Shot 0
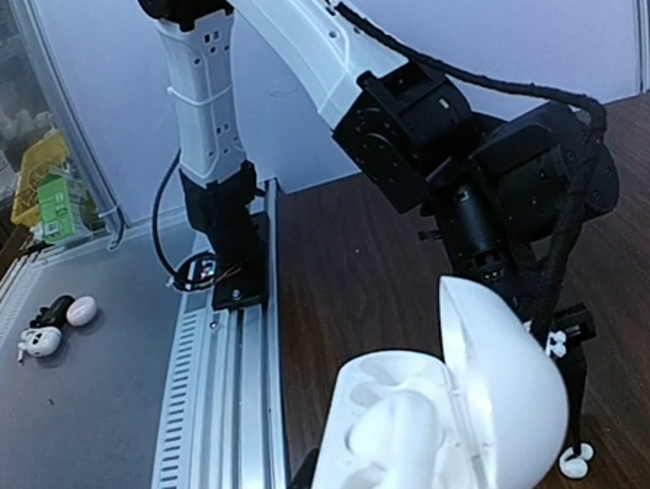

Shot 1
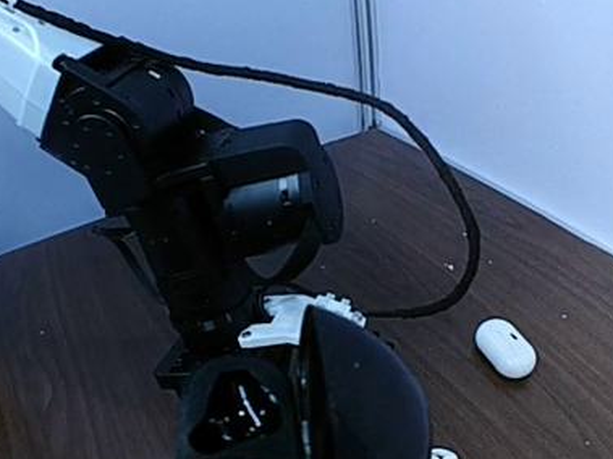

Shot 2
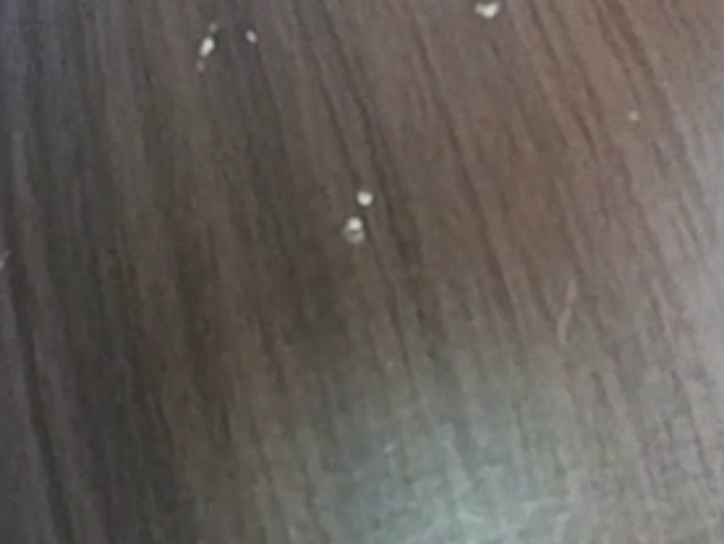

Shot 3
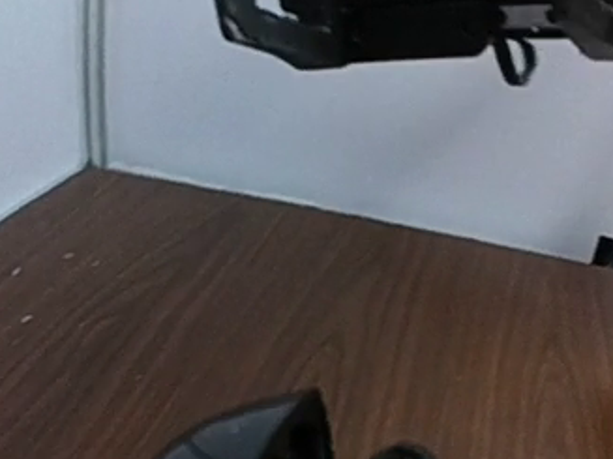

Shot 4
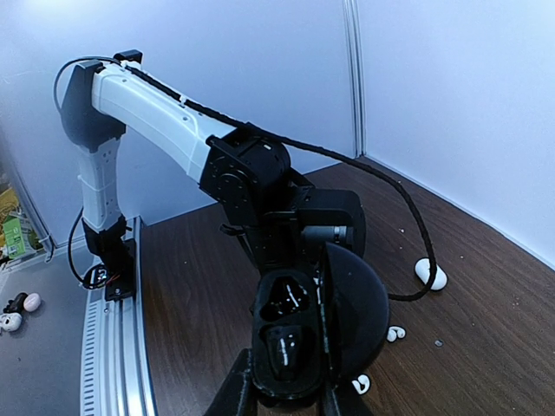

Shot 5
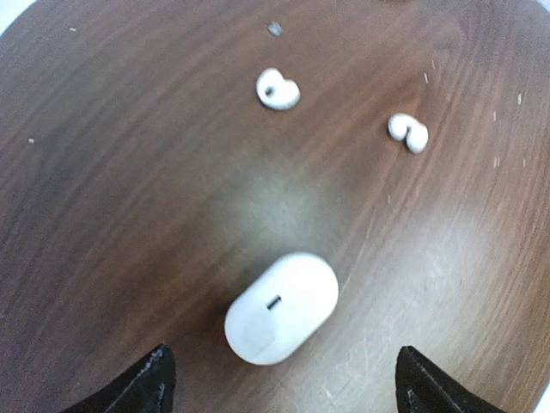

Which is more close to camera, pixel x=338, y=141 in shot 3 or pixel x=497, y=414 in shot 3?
Pretty sure it's pixel x=497, y=414 in shot 3.

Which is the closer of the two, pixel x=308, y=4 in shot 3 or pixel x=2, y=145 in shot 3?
Should be pixel x=308, y=4 in shot 3.

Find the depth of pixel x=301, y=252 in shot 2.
Close to 0.132 m.

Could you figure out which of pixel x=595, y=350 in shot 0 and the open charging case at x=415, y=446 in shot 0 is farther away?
Pixel x=595, y=350 in shot 0 is further away.

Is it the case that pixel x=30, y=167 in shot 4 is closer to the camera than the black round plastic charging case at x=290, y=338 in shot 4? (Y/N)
N.

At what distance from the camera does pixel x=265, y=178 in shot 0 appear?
It's roughly 0.823 m from the lens.

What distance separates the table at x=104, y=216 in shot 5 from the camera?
0.162 m.

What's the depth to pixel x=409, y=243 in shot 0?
That's 0.576 m.

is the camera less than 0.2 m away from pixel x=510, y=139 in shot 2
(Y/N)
Y.

